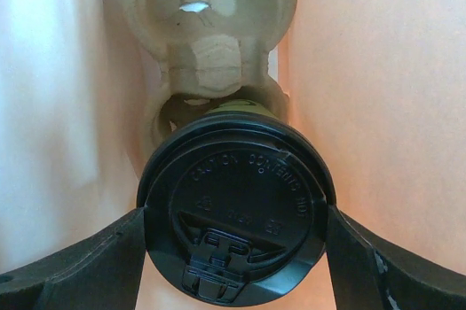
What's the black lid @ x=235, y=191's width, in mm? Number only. 77
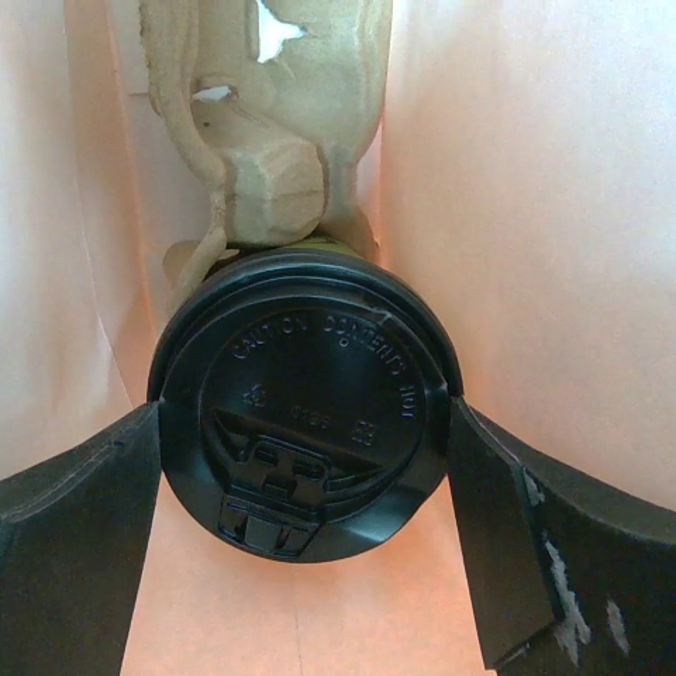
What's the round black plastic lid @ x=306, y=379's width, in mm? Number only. 77
